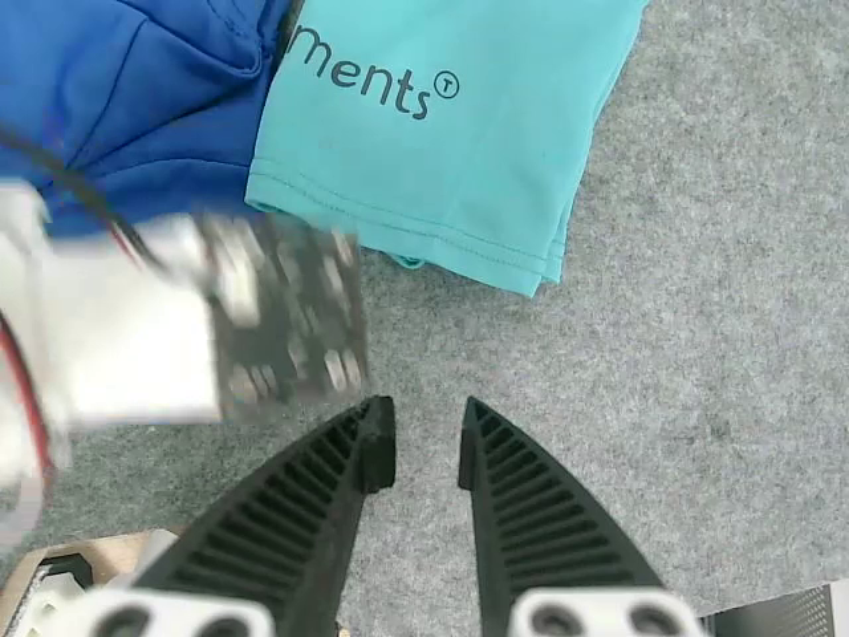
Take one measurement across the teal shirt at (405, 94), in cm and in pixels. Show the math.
Physical size ≈ 13.3 cm
Opposite edges: (285, 56), (588, 152)
Apparent size = √((588 - 285)² + (152 - 56)²) = 318 px
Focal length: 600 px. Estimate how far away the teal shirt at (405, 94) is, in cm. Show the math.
Depth = focal length × physical size / apparent size = 600 × 13.3 / 318 = 25.1 cm
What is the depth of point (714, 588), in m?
0.327
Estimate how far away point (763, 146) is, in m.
0.325
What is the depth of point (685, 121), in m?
0.310
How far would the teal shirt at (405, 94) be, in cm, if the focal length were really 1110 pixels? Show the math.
Depth = focal length × physical size / apparent size = 1110 × 13.3 / 318 = 46.4 cm
